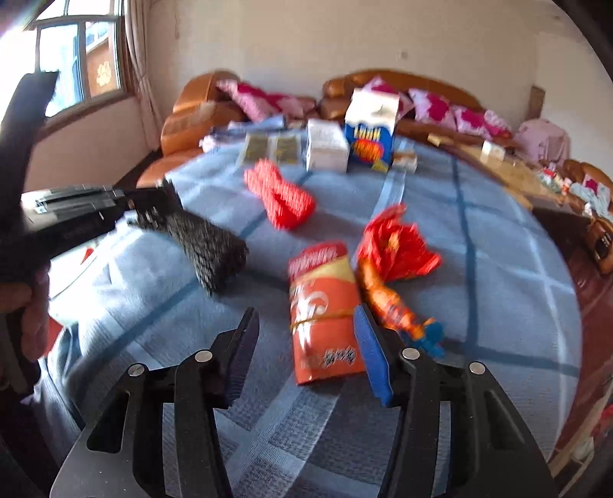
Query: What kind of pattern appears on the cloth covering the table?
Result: The cloth has a pattern of crossing darker bands in a plaid or check style.
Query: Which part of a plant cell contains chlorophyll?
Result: Chlorophyll is contained in the chloroplasts of a plant cell.
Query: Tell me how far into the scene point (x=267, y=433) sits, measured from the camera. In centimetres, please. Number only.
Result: 9.2
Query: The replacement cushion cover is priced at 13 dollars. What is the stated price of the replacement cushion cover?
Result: The stated price of the replacement cushion cover is 13 dollars.
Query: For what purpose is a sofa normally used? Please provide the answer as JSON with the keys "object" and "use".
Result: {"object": "sofa", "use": "sitting and relaxing"}
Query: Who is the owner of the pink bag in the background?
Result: That cannot be determined from the photo.
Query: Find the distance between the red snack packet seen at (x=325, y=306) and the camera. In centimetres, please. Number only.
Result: 12.8
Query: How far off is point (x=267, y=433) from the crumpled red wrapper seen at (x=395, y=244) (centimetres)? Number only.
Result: 14.8
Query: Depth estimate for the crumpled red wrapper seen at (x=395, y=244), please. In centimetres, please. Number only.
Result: 16.6
